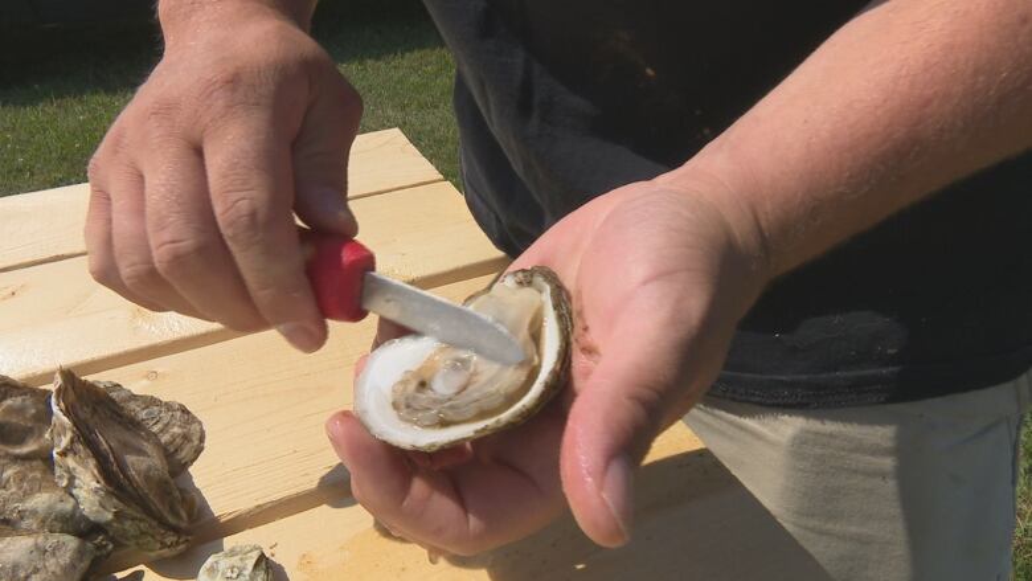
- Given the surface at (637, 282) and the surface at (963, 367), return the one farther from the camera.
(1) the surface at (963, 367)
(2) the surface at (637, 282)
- 1
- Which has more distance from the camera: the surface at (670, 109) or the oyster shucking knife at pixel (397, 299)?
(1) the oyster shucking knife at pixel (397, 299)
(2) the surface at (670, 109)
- 2
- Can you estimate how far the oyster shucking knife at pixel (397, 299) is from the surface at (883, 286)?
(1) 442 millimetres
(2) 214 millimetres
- 2
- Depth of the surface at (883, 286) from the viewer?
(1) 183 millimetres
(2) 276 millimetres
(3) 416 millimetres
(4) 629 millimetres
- 4
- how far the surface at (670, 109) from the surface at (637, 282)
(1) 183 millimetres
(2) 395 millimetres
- 1
